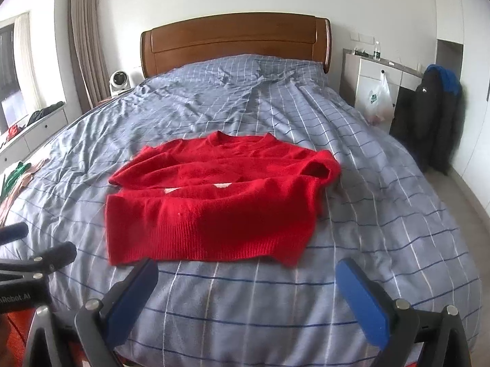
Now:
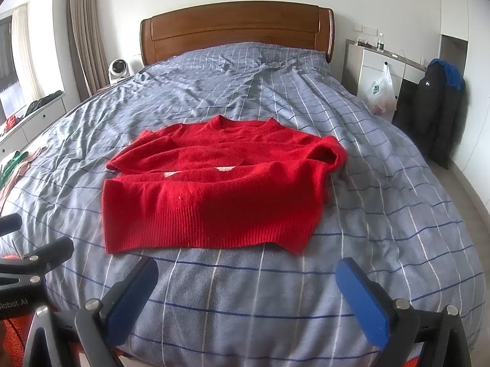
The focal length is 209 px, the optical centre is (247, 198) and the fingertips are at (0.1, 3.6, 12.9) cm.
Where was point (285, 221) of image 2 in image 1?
[280, 235]
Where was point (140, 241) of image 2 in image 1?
[141, 254]
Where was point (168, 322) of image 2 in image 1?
[168, 330]
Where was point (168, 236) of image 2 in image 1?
[168, 249]
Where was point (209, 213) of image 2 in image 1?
[207, 228]
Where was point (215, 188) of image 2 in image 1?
[212, 204]
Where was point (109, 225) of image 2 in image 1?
[112, 238]
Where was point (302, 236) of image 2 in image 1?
[296, 249]
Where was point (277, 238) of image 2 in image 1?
[272, 251]
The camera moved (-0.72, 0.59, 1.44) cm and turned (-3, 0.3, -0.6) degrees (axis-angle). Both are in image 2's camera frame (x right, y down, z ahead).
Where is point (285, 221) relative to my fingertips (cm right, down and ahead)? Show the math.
Match in image 1: (280, 235)
Lens distortion: small
Without the rotation = (280, 235) rotated by (3, -0.3, 0.6) degrees = (278, 224)
Parallax in x = 278 - 285 = -7 px, too small to triangulate
Depth by eye ≈ 24.8 cm
Right of the camera ≈ 4.7 cm
Down from the camera ≈ 2.8 cm
From the fingertips = (right, down, depth) - fingertips = (4.7, 2.8, 24.8) - (0.1, 3.6, 12.9) = (4.6, -0.8, 11.9) cm
If I closed now, would that point be between the fingertips? no
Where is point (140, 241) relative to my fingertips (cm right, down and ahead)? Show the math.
Match in image 1: (141, 254)
Lens distortion: too large to triangulate
Depth by eye ≈ 24.0 cm
Right of the camera ≈ -13.7 cm
Down from the camera ≈ 5.5 cm
From the fingertips = (right, down, depth) - fingertips = (-13.7, 5.5, 24.0) - (0.1, 3.6, 12.9) = (-13.8, 1.9, 11.1) cm
If I closed now, would that point be between the fingertips? no
